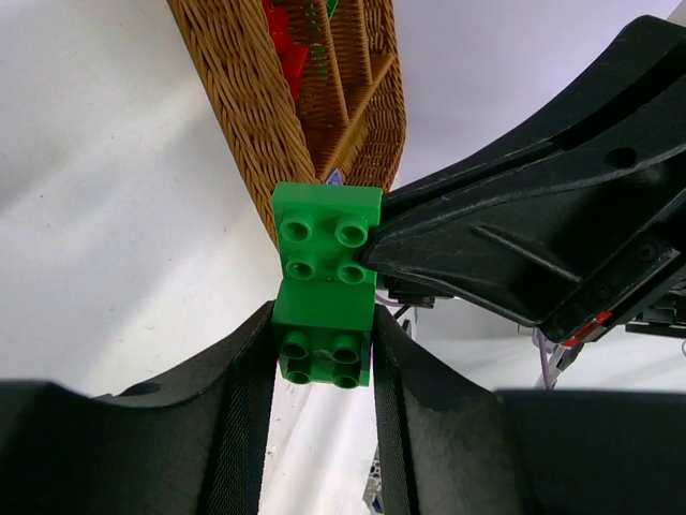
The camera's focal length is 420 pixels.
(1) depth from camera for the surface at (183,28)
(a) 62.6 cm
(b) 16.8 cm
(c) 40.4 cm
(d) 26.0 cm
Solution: (d)
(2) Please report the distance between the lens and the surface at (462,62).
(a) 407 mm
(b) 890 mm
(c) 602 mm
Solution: (c)
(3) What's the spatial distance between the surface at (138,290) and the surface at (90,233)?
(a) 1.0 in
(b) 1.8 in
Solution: (b)
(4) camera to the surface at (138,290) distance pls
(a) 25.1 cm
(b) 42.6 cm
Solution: (a)
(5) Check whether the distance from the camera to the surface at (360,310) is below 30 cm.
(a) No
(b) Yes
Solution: (b)
